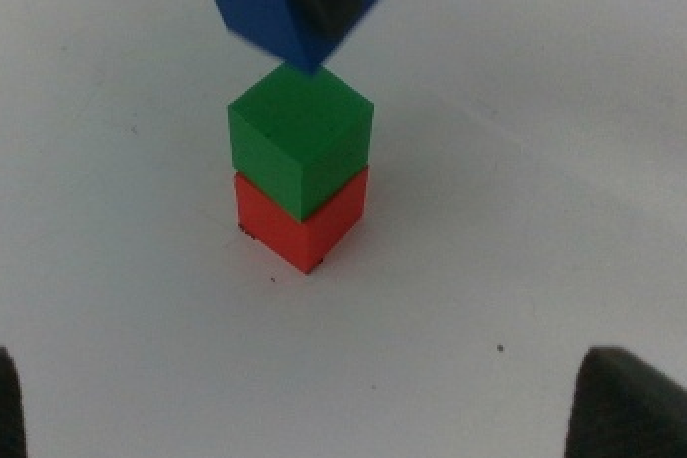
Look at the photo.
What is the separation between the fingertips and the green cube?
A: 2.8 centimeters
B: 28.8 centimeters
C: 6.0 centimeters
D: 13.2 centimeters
B: 28.8 centimeters
